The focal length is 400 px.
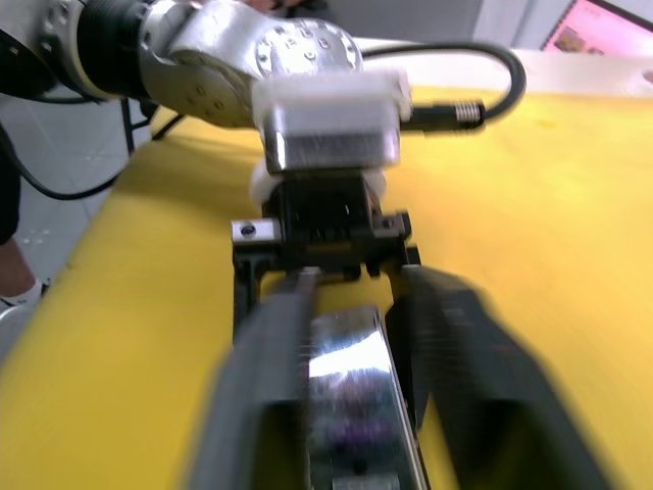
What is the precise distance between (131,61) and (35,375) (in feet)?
0.545

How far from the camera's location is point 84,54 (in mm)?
227

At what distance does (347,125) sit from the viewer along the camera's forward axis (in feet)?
0.382

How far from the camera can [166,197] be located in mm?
250

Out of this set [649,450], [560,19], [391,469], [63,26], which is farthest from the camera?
[560,19]

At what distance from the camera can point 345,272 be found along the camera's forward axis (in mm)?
186

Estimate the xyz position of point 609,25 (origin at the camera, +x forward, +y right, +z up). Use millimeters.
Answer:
(962, 696, 528)

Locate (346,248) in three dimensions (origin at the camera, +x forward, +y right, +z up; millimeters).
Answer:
(163, 9, -3)

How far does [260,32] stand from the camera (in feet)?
0.695

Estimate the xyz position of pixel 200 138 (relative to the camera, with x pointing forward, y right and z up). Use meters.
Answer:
(0.301, -0.093, 0.078)

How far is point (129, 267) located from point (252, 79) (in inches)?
4.56

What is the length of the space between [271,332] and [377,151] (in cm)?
6.7

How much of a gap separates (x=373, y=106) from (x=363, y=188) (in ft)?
0.168

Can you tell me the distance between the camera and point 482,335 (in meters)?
0.072

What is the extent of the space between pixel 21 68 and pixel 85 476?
0.229 metres

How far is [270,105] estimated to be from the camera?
0.375 ft

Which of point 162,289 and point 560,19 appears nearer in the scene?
point 162,289

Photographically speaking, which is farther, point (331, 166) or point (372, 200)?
point (372, 200)

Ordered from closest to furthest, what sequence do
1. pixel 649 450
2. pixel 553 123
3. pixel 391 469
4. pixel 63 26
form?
pixel 391 469
pixel 649 450
pixel 63 26
pixel 553 123

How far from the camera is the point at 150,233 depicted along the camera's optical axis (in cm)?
22.6

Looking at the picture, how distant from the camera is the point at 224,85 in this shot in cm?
21.0

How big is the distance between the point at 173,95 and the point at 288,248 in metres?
0.128

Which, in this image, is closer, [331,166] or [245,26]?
[331,166]
